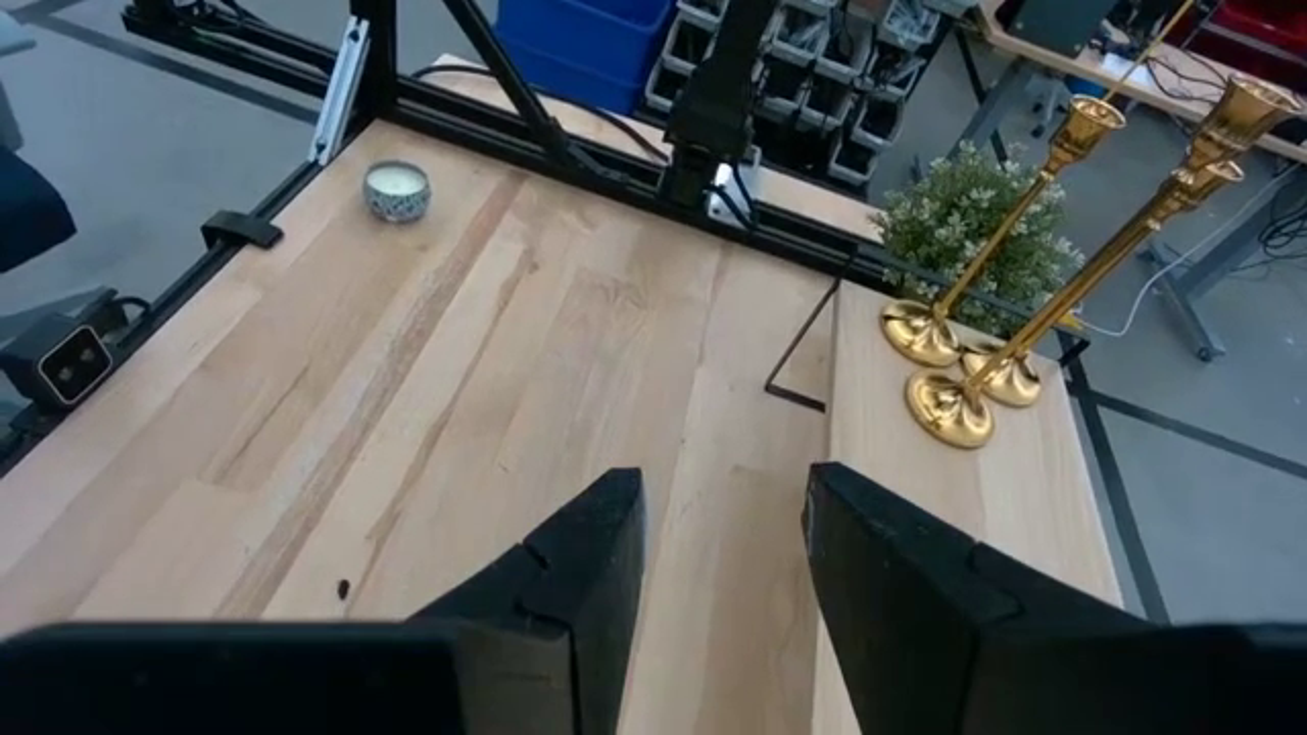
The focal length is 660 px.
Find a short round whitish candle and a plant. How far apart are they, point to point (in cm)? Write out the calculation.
Short round whitish candle: at (397, 190), depth ≈ 63.4 cm
Plant: at (942, 217), depth ≈ 60.8 cm
Offset across the image ≈ 51.4 cm
Depth offset = 63.4 - 60.8 = 2.6 cm
Straight-line distance = √(offset across the image² + depth offset²) = √(51.4² + 2.6²) = 51.5 cm
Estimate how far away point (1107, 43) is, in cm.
207.3
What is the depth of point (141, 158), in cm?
164.0
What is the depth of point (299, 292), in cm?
56.9
